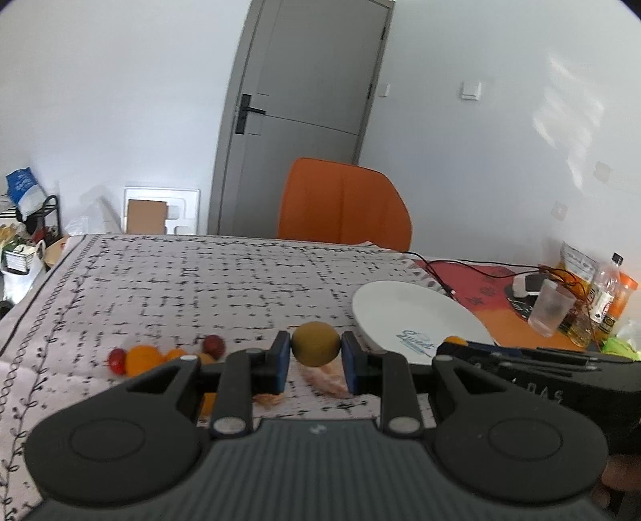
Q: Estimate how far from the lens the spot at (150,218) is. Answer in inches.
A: about 60 inches
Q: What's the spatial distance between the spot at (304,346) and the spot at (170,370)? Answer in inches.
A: about 3 inches
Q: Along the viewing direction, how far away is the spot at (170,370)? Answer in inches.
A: about 3 inches
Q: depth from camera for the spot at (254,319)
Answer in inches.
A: about 14 inches
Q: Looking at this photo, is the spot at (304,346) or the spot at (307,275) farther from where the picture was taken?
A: the spot at (307,275)
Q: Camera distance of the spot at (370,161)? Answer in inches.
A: about 68 inches
